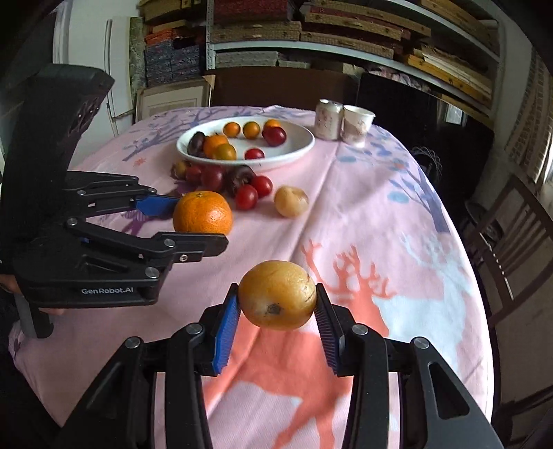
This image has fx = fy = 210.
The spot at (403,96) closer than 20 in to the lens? No
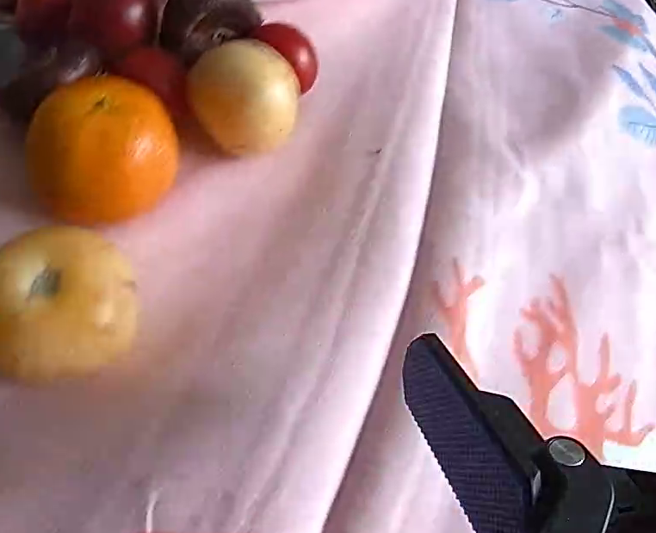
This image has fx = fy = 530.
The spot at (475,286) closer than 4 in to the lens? No
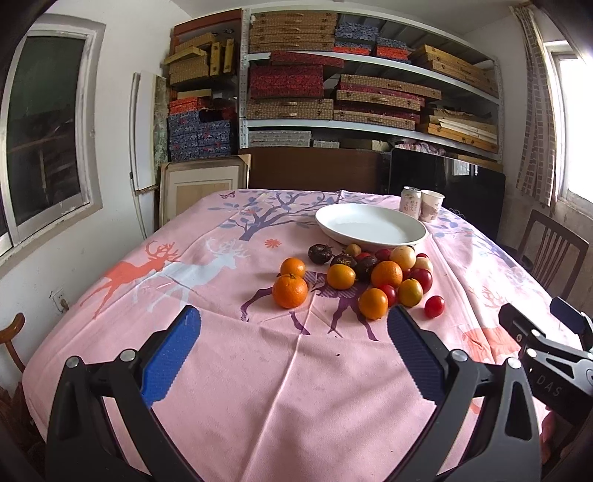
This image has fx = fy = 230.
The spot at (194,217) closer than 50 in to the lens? Yes
